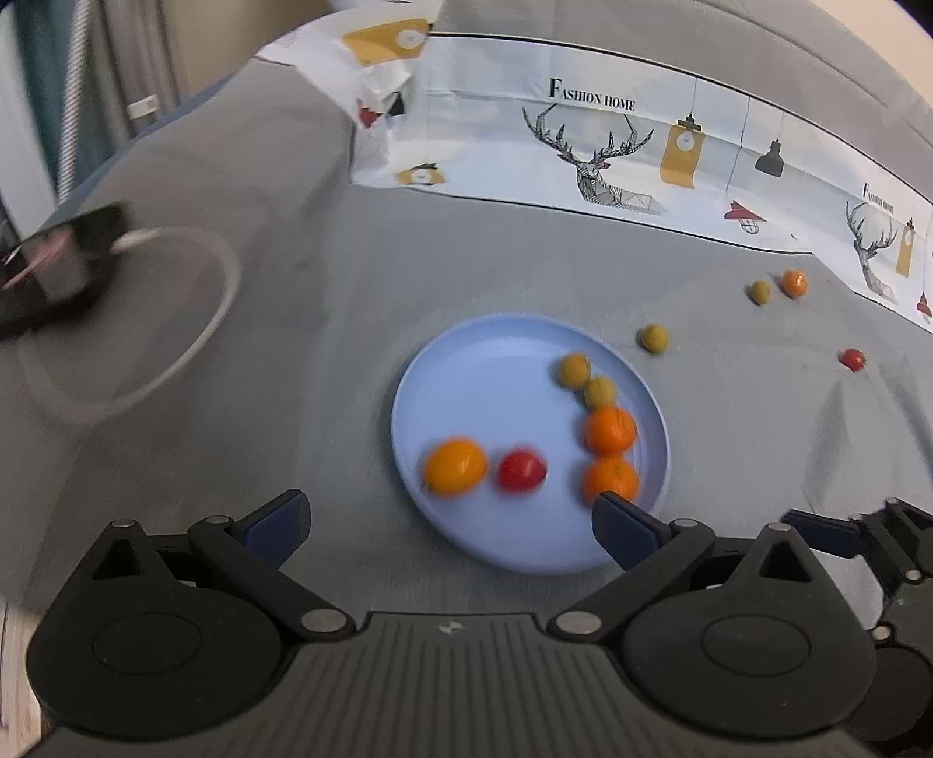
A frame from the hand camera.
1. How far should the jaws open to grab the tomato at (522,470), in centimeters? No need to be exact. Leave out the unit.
3
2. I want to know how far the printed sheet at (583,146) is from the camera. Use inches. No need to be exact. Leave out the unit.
21
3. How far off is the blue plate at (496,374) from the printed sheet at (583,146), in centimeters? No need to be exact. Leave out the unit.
42
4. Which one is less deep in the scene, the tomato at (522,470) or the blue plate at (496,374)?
tomato
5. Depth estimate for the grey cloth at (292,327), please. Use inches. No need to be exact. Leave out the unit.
11
